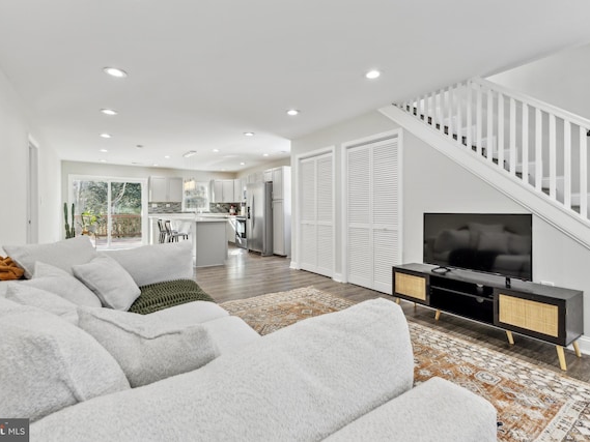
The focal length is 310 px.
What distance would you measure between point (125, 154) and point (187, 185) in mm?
2302

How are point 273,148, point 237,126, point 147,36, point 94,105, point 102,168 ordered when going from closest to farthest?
point 147,36, point 94,105, point 237,126, point 273,148, point 102,168

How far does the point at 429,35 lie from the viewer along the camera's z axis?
239 cm

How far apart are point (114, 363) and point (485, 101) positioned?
4480 millimetres

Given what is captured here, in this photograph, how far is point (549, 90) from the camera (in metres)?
3.38

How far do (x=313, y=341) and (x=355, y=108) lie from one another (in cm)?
387

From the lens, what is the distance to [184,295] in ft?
7.71

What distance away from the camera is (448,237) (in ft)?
10.6

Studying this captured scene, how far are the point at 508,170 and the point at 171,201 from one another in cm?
858

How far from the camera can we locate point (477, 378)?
2106 mm

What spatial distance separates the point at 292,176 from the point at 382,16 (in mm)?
3833

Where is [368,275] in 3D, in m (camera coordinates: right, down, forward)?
(1.05, 0.79, 4.45)

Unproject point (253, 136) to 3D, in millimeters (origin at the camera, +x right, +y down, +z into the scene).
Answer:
(-755, -1539, 5564)

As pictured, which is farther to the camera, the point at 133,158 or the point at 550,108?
the point at 133,158

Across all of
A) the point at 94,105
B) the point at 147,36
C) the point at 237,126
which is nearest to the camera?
the point at 147,36

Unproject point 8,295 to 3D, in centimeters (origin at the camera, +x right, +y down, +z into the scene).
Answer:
(-113, 29, 119)

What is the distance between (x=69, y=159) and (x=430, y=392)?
377 inches

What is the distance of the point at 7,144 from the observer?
2.92 m

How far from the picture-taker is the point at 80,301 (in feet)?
5.62

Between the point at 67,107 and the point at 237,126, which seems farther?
the point at 237,126

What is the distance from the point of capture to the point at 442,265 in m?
3.27

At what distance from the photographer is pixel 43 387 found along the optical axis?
51cm
